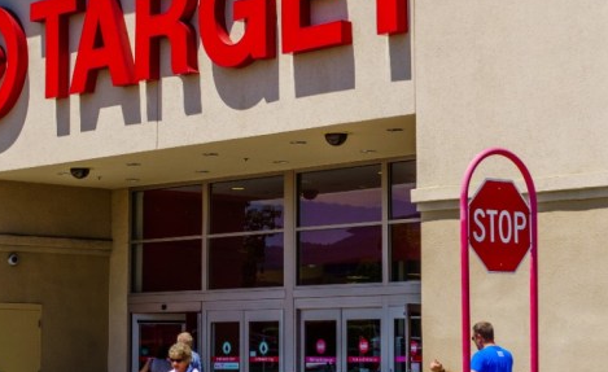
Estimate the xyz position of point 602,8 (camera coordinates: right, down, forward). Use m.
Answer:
(3.50, -2.09, 17.70)

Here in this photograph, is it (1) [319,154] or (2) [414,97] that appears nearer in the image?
(2) [414,97]

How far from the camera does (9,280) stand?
26.5 metres

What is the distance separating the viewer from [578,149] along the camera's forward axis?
17.8 meters

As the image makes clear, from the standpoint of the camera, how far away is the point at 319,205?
25326mm

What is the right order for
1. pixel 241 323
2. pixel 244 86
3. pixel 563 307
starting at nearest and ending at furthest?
pixel 563 307
pixel 244 86
pixel 241 323

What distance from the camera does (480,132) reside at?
18.7m

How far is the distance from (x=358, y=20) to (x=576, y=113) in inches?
140

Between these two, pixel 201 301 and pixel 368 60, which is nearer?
pixel 368 60

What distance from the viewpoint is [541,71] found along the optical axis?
18.2m

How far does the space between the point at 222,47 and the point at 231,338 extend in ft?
23.7

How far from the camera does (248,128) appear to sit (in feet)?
69.9

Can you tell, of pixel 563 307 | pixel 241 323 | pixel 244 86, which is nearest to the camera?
pixel 563 307

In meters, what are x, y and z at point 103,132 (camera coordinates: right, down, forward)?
(-3.19, -0.84, 23.49)

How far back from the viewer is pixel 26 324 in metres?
26.9

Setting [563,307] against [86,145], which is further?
[86,145]

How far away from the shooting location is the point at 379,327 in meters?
24.0

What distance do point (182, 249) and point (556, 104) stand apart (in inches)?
442

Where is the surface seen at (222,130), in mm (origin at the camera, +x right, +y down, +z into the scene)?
(-1191, -813, 21649)

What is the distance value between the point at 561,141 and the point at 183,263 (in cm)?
1128

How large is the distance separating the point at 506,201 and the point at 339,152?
1256cm

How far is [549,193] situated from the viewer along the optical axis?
18026mm

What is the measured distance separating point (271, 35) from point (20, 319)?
883 centimetres
